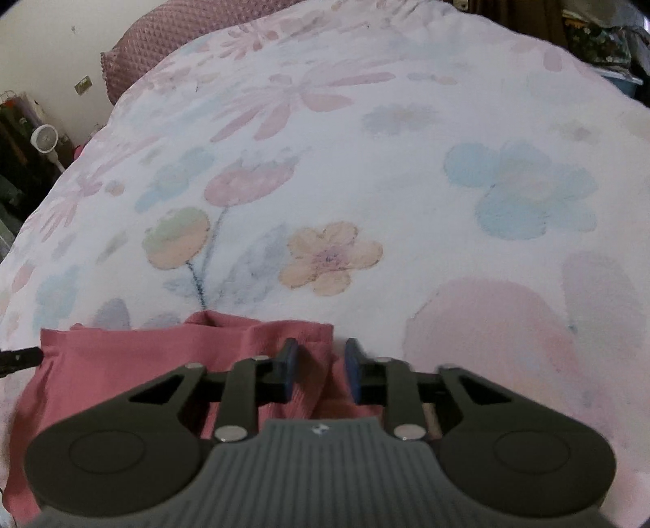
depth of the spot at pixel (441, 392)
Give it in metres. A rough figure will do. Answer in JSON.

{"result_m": 0.08}

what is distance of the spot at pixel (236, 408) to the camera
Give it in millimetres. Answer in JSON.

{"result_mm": 67}

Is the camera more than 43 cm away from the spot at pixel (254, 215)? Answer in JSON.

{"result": false}

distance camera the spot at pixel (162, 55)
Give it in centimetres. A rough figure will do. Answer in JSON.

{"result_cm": 119}

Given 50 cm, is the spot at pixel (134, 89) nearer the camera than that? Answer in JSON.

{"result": false}

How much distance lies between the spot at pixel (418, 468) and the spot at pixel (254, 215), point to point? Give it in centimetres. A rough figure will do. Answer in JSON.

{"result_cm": 25}

